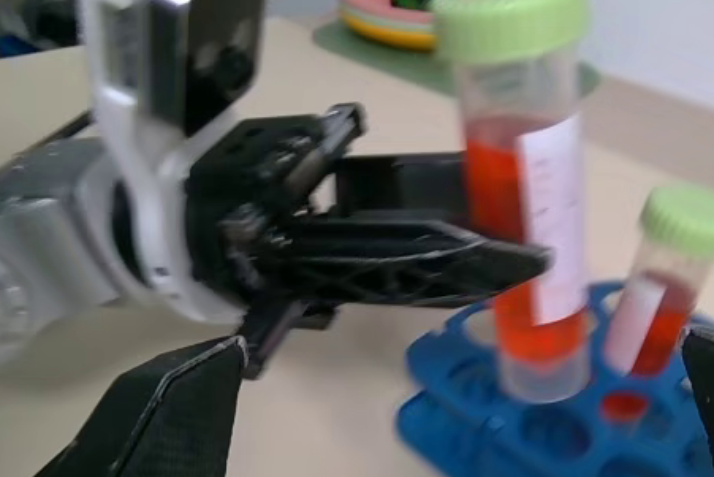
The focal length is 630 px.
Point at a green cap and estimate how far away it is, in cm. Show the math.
Location: (523, 13)
Edge pixels: (434, 28), (587, 5)
Size in the image = sqrt((587 - 434)**2 + (28 - 5)**2) = 155 px
Physical size ~ 3.5 cm
Depth = focal length * physical size / size in the image = 630 * 3.5 / 155 = 14.2 cm
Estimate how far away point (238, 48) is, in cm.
17.8
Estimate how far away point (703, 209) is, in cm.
22.0
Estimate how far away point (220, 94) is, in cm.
18.0
